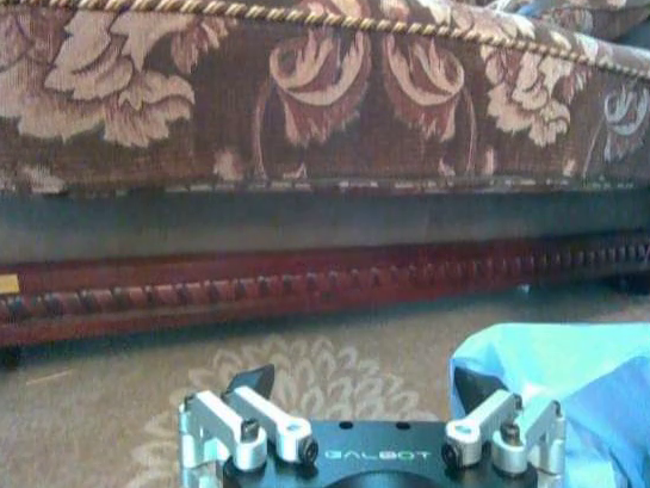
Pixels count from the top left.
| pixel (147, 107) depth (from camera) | 44.3 centimetres |
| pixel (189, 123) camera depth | 46.0 centimetres |
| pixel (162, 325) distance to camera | 58.1 centimetres |
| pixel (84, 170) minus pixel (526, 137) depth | -17.6 centimetres |
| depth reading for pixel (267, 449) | 13.7 centimetres |
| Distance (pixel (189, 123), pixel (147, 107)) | 4.4 centimetres |
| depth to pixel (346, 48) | 50.7 centimetres |
